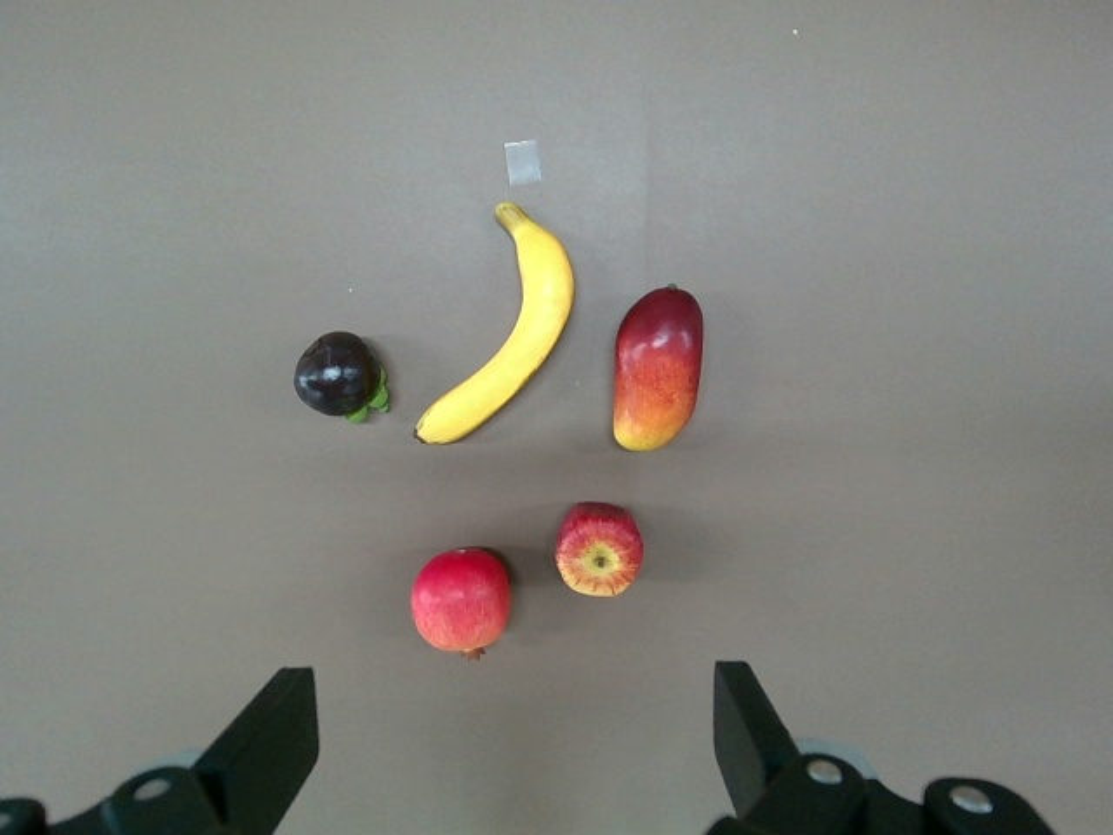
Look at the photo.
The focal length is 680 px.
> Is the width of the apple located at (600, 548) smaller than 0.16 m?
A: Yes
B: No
A
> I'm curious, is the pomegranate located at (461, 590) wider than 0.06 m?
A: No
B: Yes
B
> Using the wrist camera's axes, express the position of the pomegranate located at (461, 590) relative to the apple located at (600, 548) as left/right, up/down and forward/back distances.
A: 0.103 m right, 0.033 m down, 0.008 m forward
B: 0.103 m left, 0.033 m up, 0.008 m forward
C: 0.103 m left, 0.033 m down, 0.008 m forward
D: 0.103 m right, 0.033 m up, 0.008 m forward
C
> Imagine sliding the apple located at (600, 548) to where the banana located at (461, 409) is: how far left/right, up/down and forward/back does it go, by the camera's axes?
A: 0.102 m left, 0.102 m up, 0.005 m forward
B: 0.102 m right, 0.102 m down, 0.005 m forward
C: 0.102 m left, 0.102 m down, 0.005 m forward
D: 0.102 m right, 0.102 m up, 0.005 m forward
A
